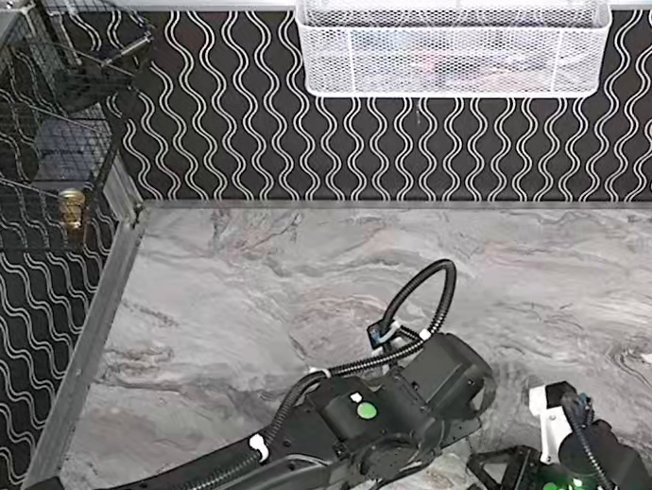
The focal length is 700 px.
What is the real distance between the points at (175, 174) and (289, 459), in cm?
84.6
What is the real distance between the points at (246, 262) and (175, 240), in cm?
13.7
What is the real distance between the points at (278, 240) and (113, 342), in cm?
29.9
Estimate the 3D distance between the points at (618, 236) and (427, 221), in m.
0.32
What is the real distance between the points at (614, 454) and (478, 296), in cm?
50.5
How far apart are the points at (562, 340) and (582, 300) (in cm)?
8.2
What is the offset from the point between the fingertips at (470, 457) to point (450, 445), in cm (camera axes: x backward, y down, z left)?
9.6, -3.7, 2.6
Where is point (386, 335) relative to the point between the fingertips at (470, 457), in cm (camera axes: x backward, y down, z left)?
10.2, -14.8, 9.0
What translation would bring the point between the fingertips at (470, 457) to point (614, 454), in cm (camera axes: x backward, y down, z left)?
18.3, -4.9, -11.8
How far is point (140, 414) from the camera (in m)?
0.97
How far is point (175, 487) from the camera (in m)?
0.47
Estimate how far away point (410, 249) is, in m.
1.16
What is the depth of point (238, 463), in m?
0.48
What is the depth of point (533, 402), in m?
0.78
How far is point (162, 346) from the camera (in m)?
1.04
